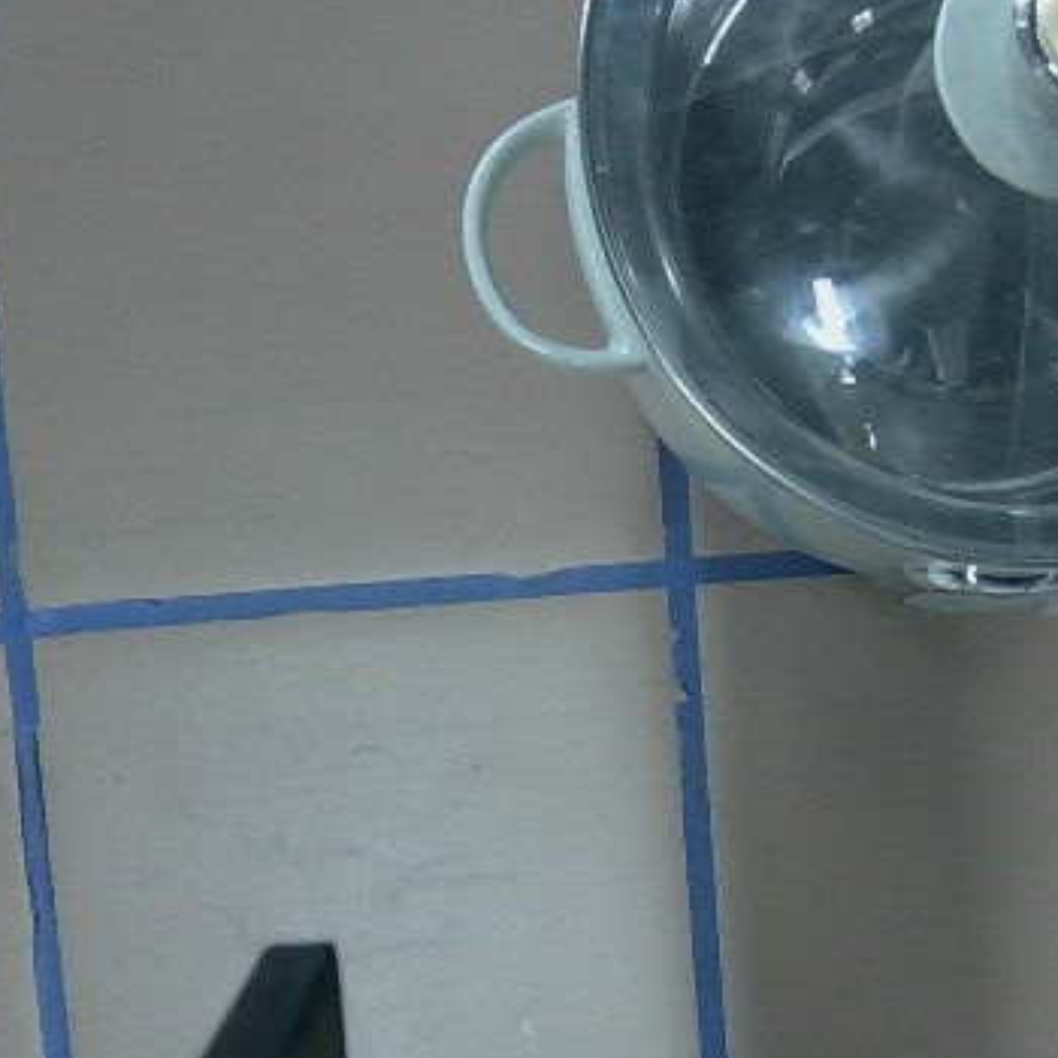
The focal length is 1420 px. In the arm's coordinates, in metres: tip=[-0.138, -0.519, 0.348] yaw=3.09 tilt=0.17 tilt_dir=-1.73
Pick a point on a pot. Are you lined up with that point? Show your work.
Pot: at (1017, 249)
Spot straight below the gripper: (701, 708)
Offset right in the image ≈ 0.101 m
Offset up in the image ≈ 0.149 m
Image right, in the arm's axes = (cos(yaw), sin(yaw)) = (cos(3.09), sin(3.09)) = (-0.999, 0.052)
Image up, in the arm's axes = (-sin(yaw), cos(yaw)) = (-0.052, -0.999)
Move = offset right * image right + offset up * image up = 0.101 * (-0.999, 0.052) + 0.149 * (-0.052, -0.999) = (-0.109, -0.144) m
Goal = tip + move = (-0.138, -0.519) + (-0.109, -0.144) = (-0.247, -0.663) m
Length of the move = sqrt((-0.109)^2 + (-0.144)^2) = 0.181 m
Lined up (within 0.02 m)? 0.181 >= 0.02, so no
